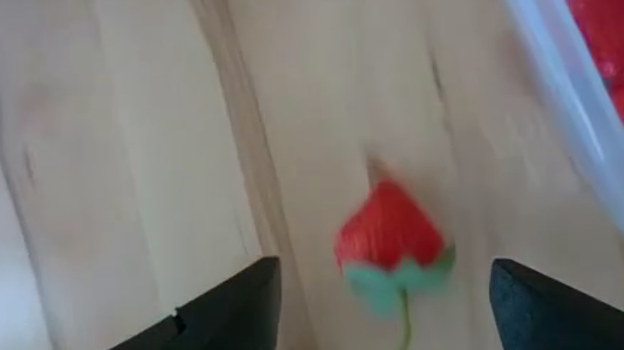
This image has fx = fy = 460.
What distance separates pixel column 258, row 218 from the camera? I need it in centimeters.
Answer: 16.8 centimeters.
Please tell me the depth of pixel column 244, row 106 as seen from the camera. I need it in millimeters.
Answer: 174 millimeters.
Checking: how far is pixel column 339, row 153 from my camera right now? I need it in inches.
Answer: 6.4 inches.
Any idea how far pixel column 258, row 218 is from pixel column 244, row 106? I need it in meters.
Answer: 0.042 meters.
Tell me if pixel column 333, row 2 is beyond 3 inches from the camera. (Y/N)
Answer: Y.
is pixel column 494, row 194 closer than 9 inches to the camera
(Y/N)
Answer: Y.
